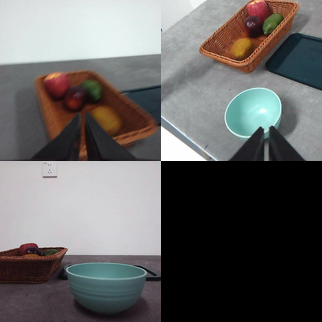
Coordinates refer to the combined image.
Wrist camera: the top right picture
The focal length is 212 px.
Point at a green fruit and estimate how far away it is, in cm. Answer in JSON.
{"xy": [273, 23], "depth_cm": 61.5}
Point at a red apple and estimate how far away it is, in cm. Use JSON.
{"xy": [258, 7], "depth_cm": 66.4}
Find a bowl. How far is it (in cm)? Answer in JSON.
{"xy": [251, 109], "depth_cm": 47.3}
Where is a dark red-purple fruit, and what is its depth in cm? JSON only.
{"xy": [251, 25], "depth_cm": 63.2}
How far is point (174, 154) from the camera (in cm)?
47.4
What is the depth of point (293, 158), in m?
0.086
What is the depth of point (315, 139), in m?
0.416
